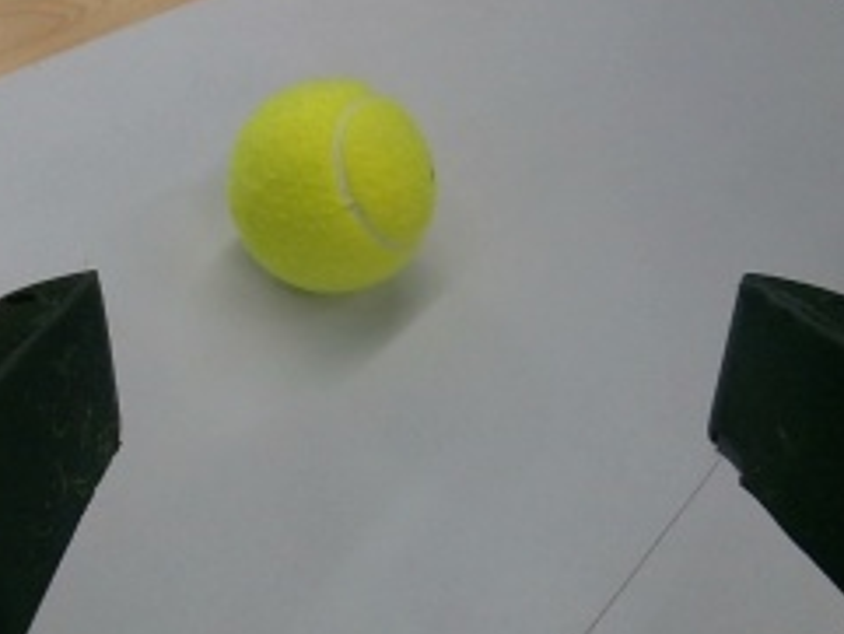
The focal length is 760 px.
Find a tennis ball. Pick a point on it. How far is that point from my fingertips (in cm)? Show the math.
Where the fingertips would meet: at (401, 349), depth ≈ 10.8 cm
Tennis ball: at (334, 166), depth ≈ 21.4 cm
Forward = object depth − fingertip depth = 21.4 − 10.8 = 10.6 cm
Right of the fingertips ≈ -1.4 cm
Down from the fingertips ≈ -5.6 cm
Distance = √(forward² + right² + down²) = √(10.6² + (-1.4)² + (-5.6)²) = 12.1 cm
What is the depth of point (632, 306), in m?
0.277
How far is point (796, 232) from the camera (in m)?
0.314
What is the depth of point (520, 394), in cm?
24.8
